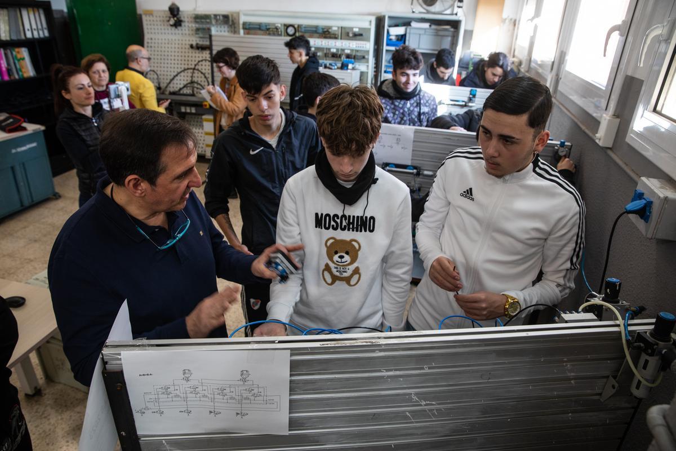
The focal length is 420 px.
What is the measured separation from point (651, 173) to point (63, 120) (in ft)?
9.96

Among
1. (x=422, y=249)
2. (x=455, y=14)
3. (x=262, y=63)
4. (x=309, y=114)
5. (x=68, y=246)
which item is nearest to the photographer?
(x=68, y=246)

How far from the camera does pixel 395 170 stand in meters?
2.46

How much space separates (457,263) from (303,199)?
1.74 feet

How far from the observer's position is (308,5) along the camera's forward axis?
17.7ft

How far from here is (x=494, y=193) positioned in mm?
1261

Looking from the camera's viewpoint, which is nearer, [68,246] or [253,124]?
[68,246]

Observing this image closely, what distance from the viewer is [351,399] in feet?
2.42

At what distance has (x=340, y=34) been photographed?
16.8 feet

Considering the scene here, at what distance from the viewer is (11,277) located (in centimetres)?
305

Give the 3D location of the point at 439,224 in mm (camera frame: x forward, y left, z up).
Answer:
(1427, -347, 3)

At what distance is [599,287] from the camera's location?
1.45m

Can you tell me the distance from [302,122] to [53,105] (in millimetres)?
4602

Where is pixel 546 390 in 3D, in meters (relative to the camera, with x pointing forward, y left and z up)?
(0.78, -0.39, -0.31)

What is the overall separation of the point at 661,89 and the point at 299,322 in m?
1.26

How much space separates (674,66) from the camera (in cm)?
114

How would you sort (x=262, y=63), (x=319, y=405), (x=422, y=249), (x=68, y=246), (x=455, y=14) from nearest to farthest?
(x=319, y=405) < (x=68, y=246) < (x=422, y=249) < (x=262, y=63) < (x=455, y=14)

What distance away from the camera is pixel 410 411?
2.49 feet

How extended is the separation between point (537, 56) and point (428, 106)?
60.5 inches

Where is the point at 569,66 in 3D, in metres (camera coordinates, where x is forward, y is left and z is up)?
(2.39, -1.33, 0.91)

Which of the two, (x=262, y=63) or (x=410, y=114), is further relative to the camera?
(x=410, y=114)

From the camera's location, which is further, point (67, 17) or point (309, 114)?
point (67, 17)

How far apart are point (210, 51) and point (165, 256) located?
4980mm
